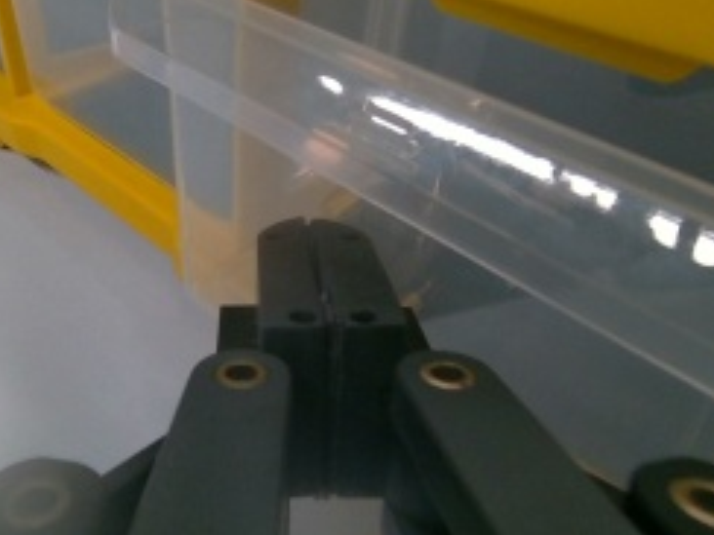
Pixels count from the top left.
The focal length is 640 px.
> Quick one: depth of pixel (250, 194)? Use centimeters. Leave out the unit.
11.6
> Which is closer to the camera if you compare pixel (452, 235) and pixel (27, 62)?
pixel (452, 235)
> Assess if pixel (33, 372) is at a larger distance from the camera than pixel (235, 238).
Yes.
> what is distance of pixel (452, 375) to the camera
Use centimeters. Leave out the unit.
7.8
> Work out how far pixel (264, 92) is from the camera's viewpoint. Use centimeters. Leave out the unit.
8.6
